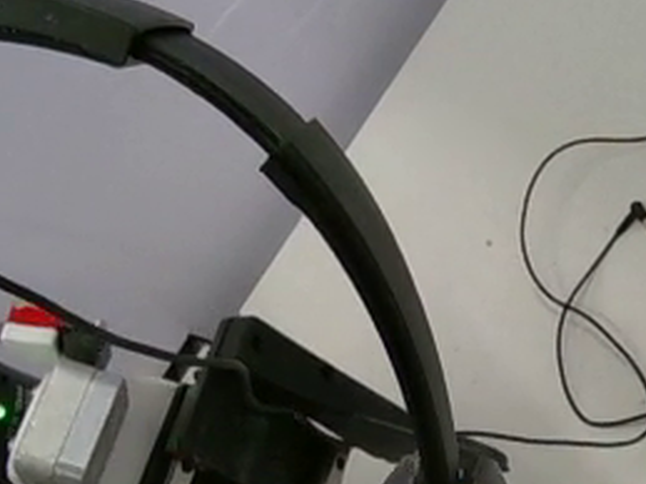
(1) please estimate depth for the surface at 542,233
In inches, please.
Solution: 25.4 inches
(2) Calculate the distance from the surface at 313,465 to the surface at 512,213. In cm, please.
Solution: 31.4 centimeters
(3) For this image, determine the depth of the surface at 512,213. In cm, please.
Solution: 67.9 centimeters
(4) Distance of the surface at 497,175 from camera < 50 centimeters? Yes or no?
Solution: No
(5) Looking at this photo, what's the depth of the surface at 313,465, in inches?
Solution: 16.6 inches
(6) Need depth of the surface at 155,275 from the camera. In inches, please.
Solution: 37.0 inches
